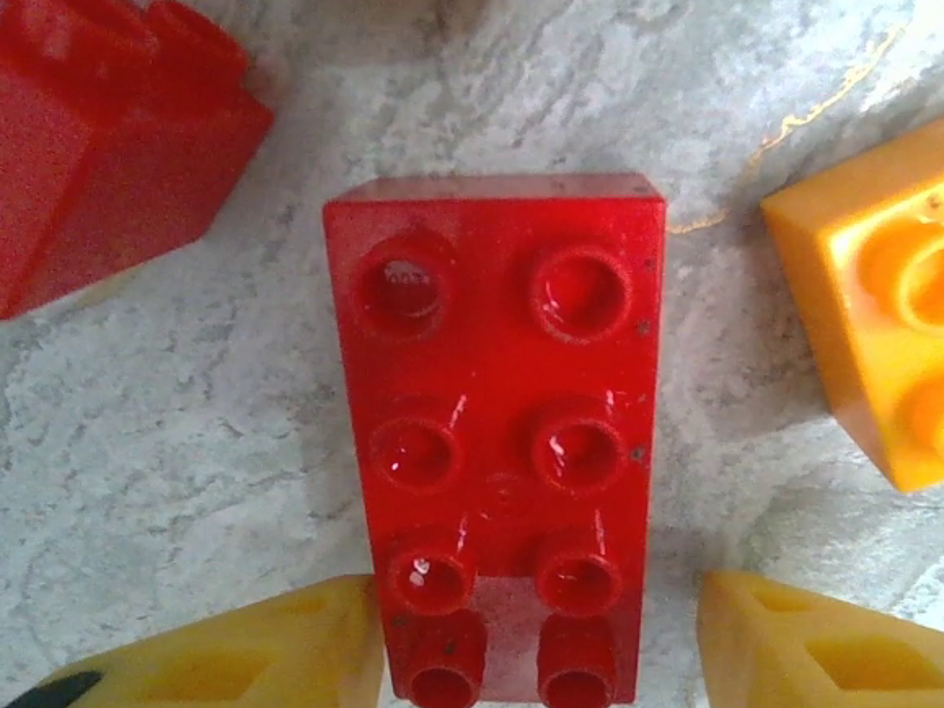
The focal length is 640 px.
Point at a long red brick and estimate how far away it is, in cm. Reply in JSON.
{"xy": [498, 418], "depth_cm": 6.6}
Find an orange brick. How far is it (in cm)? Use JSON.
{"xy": [913, 302], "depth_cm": 5.9}
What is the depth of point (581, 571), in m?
0.074
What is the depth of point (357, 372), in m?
0.064
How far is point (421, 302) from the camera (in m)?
0.061
